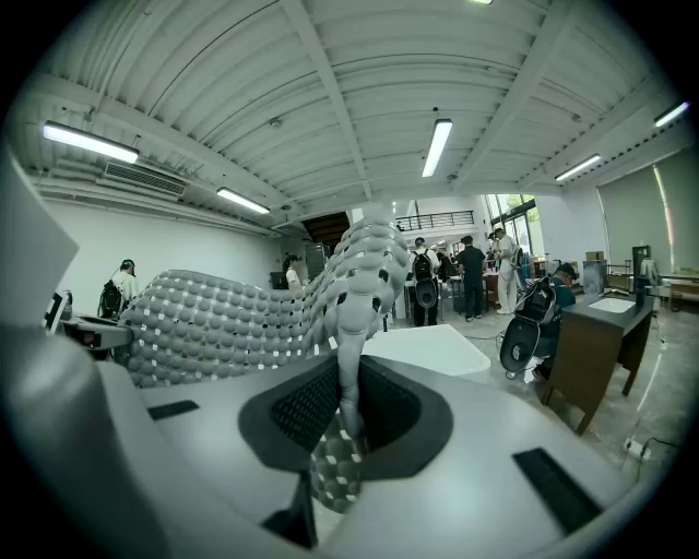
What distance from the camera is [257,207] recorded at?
2419 mm

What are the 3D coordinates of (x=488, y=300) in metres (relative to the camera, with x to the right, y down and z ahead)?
(2.847, 0.511, 2.742)

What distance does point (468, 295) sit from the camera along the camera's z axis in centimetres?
251.9

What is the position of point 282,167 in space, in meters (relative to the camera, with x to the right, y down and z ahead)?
(-0.978, -1.552, 1.966)

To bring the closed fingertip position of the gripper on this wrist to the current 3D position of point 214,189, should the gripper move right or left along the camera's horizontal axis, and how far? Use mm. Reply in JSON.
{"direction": "left", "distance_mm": 2108}

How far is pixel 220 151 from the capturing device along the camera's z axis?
51.99 inches

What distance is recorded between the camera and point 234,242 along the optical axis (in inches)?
122.46

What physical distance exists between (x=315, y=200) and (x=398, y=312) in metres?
2.908

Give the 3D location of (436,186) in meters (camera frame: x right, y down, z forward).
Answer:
(1.797, -1.894, 2.929)

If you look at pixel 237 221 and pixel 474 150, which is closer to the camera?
pixel 474 150

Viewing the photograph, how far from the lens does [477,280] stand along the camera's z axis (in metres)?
2.413

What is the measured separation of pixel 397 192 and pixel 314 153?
6.387 feet

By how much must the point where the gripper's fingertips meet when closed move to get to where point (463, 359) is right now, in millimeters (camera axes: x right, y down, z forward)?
(659, 432, 661)

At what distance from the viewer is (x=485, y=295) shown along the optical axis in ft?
9.429

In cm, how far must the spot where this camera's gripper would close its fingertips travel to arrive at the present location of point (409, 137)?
245.2

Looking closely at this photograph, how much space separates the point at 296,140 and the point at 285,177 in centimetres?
80.0

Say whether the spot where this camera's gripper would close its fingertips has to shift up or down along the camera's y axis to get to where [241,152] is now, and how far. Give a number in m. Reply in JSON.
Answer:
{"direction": "up", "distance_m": 1.565}

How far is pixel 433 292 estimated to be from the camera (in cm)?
232.4

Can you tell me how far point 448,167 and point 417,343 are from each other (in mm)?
2897

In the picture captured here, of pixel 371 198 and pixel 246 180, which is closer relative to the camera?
pixel 246 180

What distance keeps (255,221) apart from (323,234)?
1761 mm

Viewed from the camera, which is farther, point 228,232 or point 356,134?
point 228,232

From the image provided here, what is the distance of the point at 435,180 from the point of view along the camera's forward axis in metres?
2.741

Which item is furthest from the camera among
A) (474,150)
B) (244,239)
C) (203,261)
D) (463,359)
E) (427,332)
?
(244,239)

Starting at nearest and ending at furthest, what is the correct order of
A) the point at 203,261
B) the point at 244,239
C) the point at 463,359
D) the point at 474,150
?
the point at 463,359
the point at 474,150
the point at 203,261
the point at 244,239

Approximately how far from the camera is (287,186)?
97.79 inches

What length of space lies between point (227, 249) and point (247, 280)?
2.772 ft
